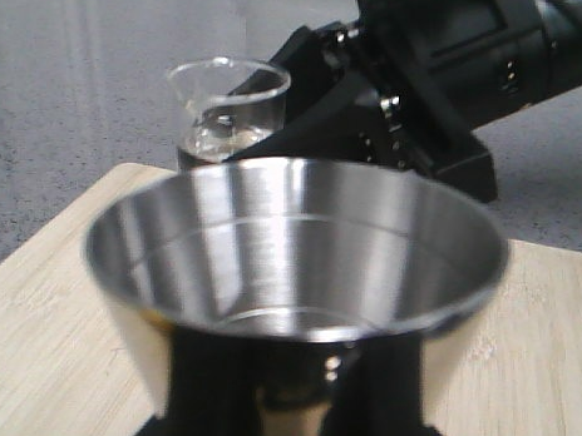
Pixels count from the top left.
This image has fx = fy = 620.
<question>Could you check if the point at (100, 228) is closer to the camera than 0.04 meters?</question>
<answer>No.</answer>
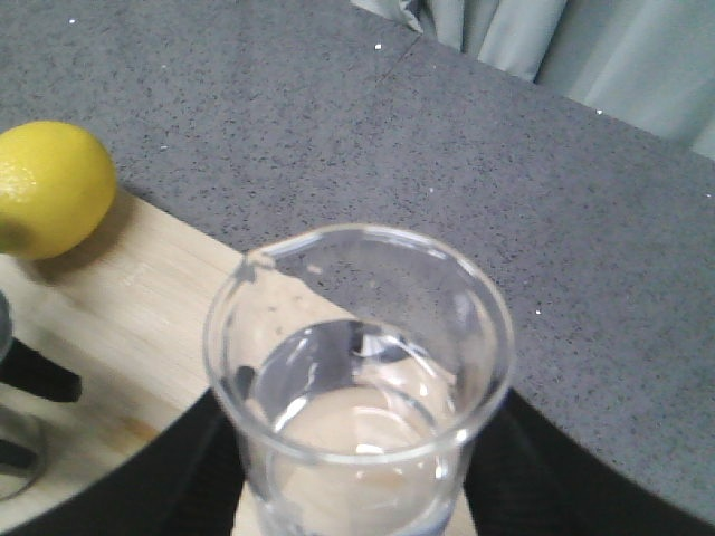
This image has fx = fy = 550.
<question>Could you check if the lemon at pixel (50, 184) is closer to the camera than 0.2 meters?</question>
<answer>No.</answer>
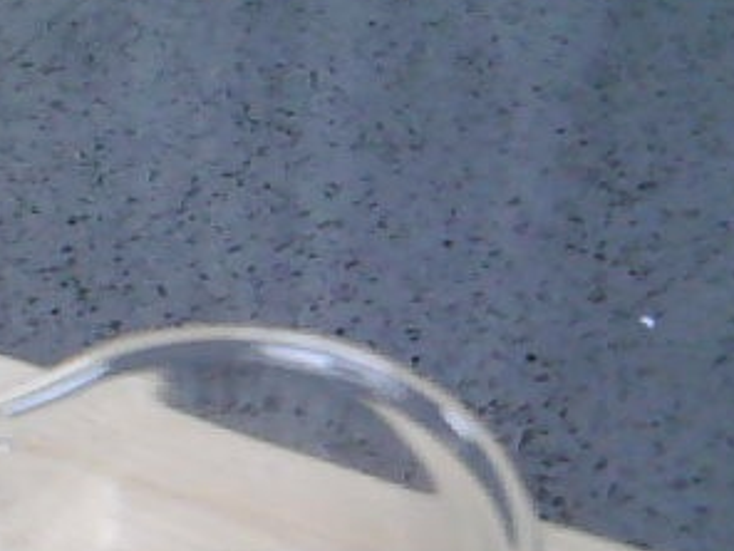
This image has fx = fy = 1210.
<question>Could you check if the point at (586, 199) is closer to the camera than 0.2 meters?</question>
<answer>No.</answer>
